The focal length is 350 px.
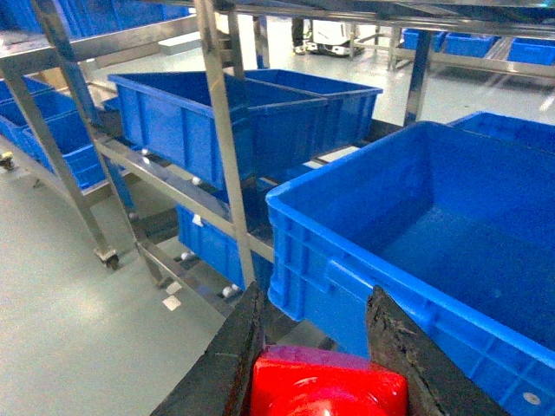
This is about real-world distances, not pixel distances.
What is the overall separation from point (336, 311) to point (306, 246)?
0.283 ft

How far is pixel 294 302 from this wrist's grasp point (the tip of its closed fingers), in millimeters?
359

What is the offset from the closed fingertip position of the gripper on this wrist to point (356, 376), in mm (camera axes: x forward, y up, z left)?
(-27, -11, -7)

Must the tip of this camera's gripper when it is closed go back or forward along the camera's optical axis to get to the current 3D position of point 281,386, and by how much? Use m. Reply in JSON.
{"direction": "back", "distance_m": 0.028}

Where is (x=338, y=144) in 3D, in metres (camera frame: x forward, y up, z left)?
(1.078, 0.224, -0.170)

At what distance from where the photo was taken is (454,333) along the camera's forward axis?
0.281 meters

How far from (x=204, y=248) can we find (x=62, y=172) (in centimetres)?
58.4

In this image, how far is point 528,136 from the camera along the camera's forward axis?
36.30 inches

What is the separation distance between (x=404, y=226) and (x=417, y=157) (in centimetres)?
14.4

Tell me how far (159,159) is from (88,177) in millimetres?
565

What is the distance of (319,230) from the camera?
13.78 inches

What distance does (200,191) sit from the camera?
0.755 metres

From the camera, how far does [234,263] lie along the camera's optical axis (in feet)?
3.415

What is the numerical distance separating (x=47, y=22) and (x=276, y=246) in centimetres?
84.8

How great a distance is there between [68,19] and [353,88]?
1009mm

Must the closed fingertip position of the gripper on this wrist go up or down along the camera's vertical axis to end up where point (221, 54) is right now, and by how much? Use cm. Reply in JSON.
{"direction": "up", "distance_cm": 23.5}

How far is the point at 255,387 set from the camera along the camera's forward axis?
0.255 ft

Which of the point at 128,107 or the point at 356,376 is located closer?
the point at 356,376

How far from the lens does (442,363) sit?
7.0 centimetres

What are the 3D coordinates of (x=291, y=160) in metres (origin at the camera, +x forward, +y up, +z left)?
(0.898, 0.144, -0.021)

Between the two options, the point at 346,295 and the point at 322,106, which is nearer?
the point at 346,295

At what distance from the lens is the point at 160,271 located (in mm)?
1470

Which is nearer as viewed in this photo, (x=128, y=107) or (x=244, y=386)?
(x=244, y=386)

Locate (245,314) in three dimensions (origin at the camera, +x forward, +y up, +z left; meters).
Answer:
(0.081, -0.023, 0.009)

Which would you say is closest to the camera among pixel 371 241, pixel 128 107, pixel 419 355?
pixel 419 355

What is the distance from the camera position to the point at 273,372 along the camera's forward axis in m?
0.075

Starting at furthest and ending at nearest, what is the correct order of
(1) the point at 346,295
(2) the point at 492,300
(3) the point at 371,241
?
(3) the point at 371,241 → (2) the point at 492,300 → (1) the point at 346,295
